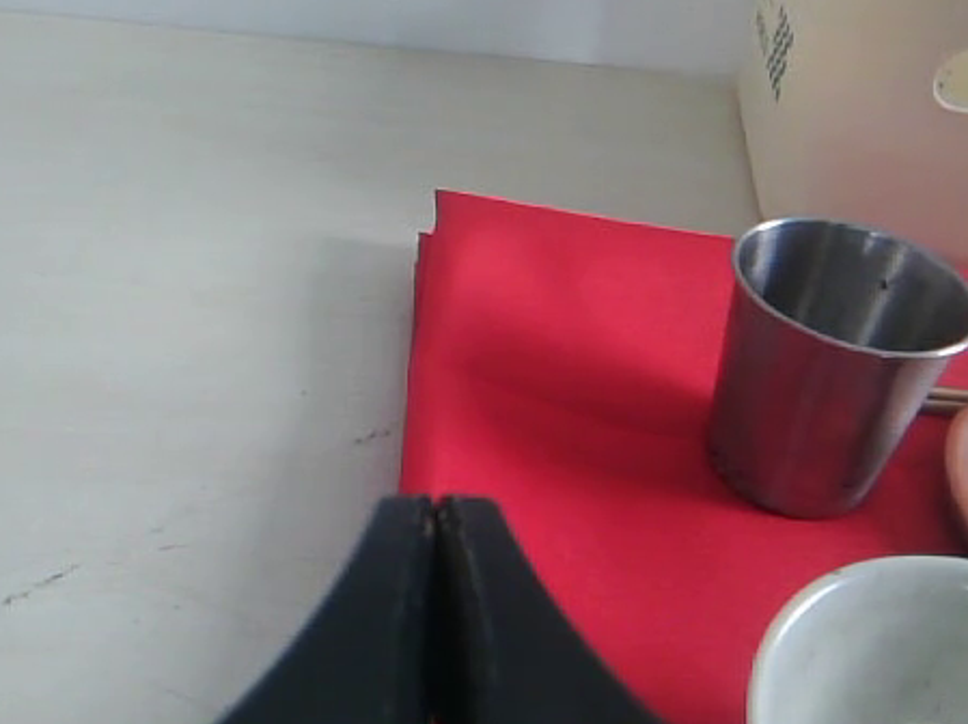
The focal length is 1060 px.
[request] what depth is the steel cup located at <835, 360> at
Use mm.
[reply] 313 mm
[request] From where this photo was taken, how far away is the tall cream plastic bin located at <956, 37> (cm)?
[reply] 42 cm
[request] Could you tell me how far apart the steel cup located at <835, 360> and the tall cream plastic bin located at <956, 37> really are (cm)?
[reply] 18 cm
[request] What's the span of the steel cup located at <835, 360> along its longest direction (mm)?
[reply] 98 mm
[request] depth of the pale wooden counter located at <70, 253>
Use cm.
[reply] 47 cm
